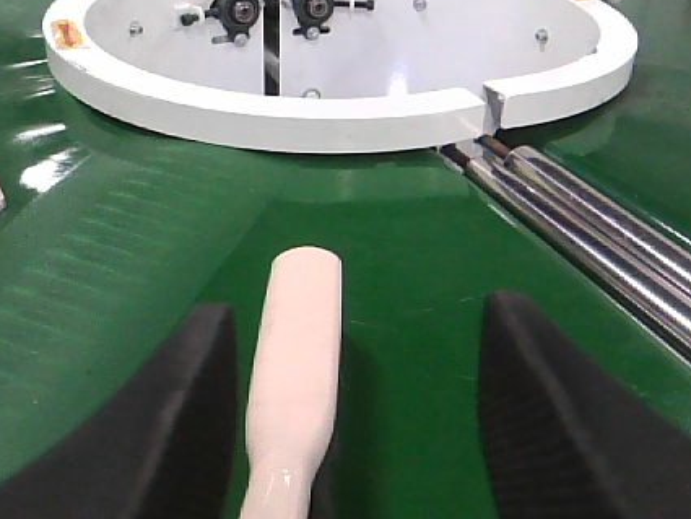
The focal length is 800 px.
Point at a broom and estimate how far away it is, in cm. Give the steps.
Pixel: (290, 379)
Edge pixels: (248, 406), (335, 418)
Span in pixels = sqrt((335 - 248)^2 + (418 - 406)^2) = 88 px
Real span: about 3.6 cm
Distance = focal length * real span / span in pixels = 800 * 3.6 / 88 = 32.7 cm
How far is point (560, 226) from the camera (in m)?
0.59
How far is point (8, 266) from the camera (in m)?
0.51
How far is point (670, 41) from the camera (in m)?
1.01
